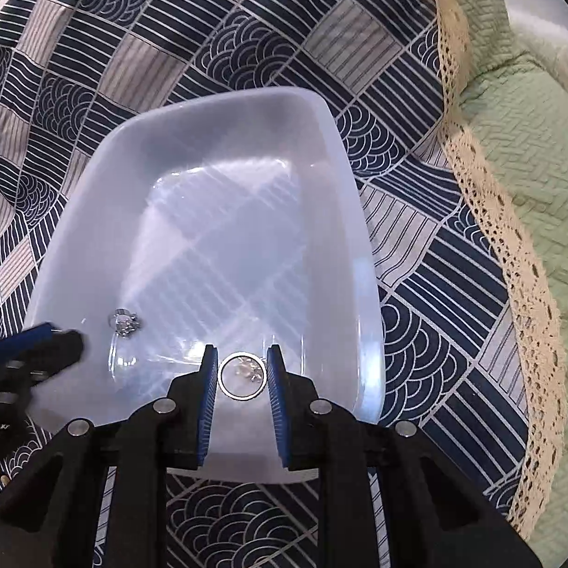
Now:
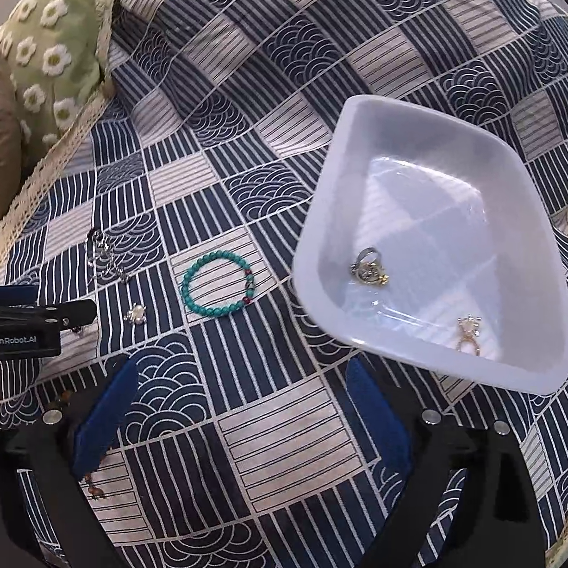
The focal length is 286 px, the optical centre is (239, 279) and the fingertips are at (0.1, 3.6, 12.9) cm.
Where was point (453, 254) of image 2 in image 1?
[239, 267]
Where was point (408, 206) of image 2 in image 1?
[187, 226]
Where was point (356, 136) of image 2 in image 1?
[106, 179]
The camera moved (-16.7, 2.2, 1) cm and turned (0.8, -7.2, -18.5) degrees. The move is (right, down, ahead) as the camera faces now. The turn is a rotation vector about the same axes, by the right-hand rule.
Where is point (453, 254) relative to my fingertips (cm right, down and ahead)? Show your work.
Same point in image 1: (239, 267)
Lens distortion: too large to triangulate
Depth ≈ 20.5 cm
Right of the camera ≈ 19.4 cm
Down from the camera ≈ -2.3 cm
From the fingertips = (right, down, depth) - fingertips = (19.4, -2.3, 20.5) - (0.1, 3.6, 12.9) = (19.3, -5.9, 7.6) cm
Between the fingers? no
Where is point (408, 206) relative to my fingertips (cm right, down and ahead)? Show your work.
Same point in image 1: (187, 226)
Lens distortion: too large to triangulate
Depth ≈ 24.0 cm
Right of the camera ≈ 16.7 cm
Down from the camera ≈ -7.2 cm
From the fingertips = (right, down, depth) - fingertips = (16.7, -7.2, 24.0) - (0.1, 3.6, 12.9) = (16.6, -10.8, 11.1) cm
Between the fingers? no
